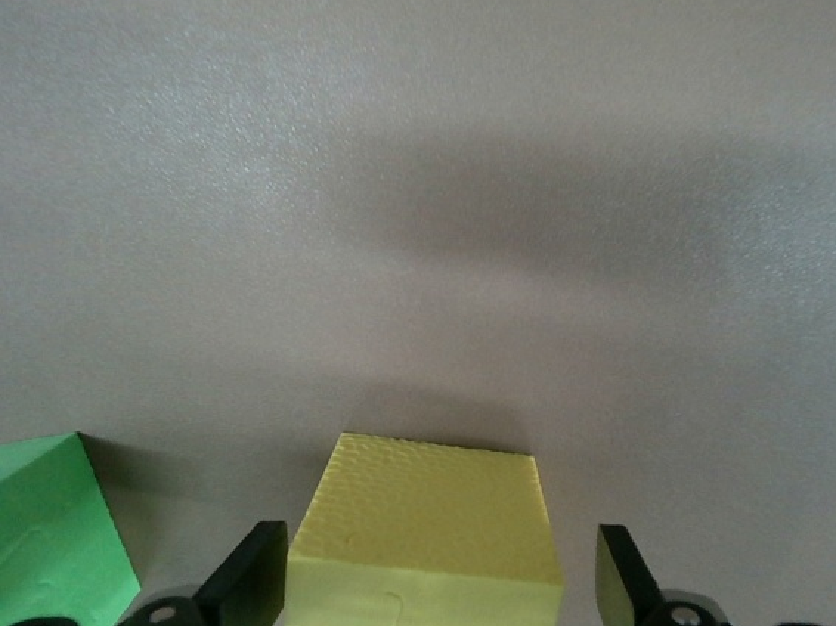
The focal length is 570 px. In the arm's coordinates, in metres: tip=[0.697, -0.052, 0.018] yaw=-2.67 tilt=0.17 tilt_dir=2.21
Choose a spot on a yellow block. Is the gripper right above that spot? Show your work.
Yellow block: pixel (421, 566)
Spot straight below the gripper: (441, 560)
Offset right in the image ≈ -0.002 m
Offset up in the image ≈ 0.023 m
Image right, in the arm's axes = (cos(yaw), sin(yaw)) = (cos(-2.67), sin(-2.67)) = (-0.891, -0.454)
Image up, in the arm's axes = (-sin(yaw), cos(yaw)) = (0.454, -0.891)
Move = offset right · image right + offset up · image up = -0.002 · (-0.891, -0.454) + 0.023 · (0.454, -0.891) = (0.012, -0.020) m
Goal = tip + move = (0.697, -0.052) + (0.012, -0.020) = (0.709, -0.072) m
Length of the move = √(0.012² + (-0.020)²) = 0.023 m
Lined up (within 0.02 m)? 0.023 ≥ 0.02, so no
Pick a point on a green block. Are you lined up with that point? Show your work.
Green block: pixel (58, 533)
Spot straight below the gripper: (441, 560)
Offset right in the image ≈ -0.109 m
Offset up in the image ≈ 0.011 m
Image right, in the arm's axes = (cos(yaw), sin(yaw)) = (cos(-2.67), sin(-2.67)) = (-0.891, -0.454)
Image up, in the arm's axes = (-sin(yaw), cos(yaw)) = (0.454, -0.891)
Move = offset right · image right + offset up · image up = -0.109 · (-0.891, -0.454) + 0.011 · (0.454, -0.891) = (0.102, 0.040) m
Goal = tip + move = (0.697, -0.052) + (0.102, 0.040) = (0.799, -0.012) m
Length of the move = √(0.102² + 0.040²) = 0.110 m
Lined up (within 0.02 m)? 0.110 ≥ 0.02, so no
